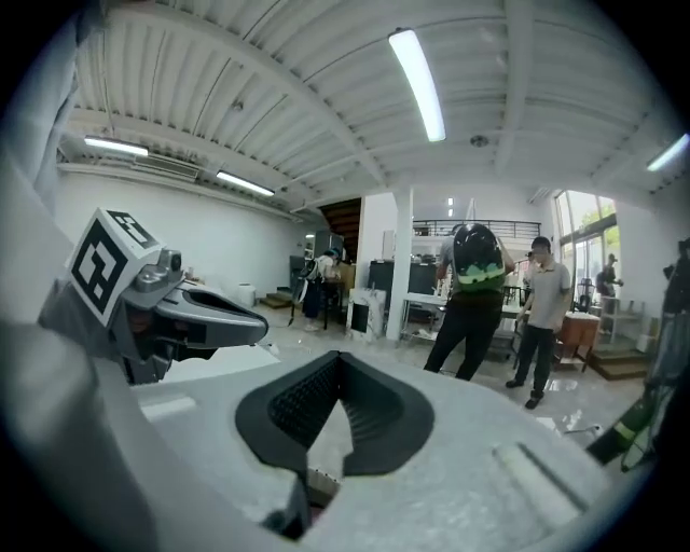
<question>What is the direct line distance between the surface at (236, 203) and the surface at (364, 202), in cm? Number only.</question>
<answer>302.1</answer>
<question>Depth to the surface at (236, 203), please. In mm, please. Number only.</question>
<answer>3375</answer>
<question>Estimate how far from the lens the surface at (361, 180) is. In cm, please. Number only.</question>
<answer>293.0</answer>
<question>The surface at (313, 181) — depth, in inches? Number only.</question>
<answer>124.8</answer>
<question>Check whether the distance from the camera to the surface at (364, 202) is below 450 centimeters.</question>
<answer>yes</answer>
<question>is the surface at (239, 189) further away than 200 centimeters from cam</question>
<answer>yes</answer>
